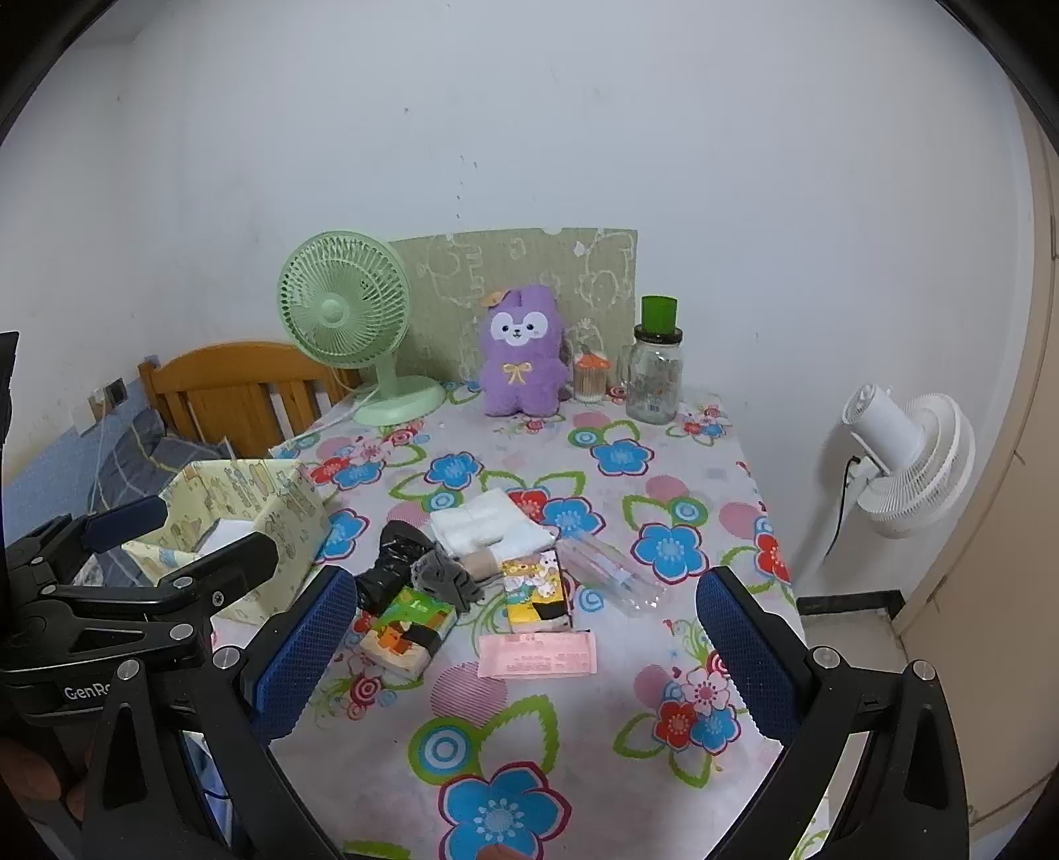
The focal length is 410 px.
**Would you mind estimating how wide the yellow cartoon tissue pack at (535, 595) is in millimeters?**
47

**what depth is the yellow cartoon tissue pack at (535, 595) at
I need it in millimeters.**
321

**Give me the range from the camera to the pink packet at (509, 655). I need it in millimeters.**
289

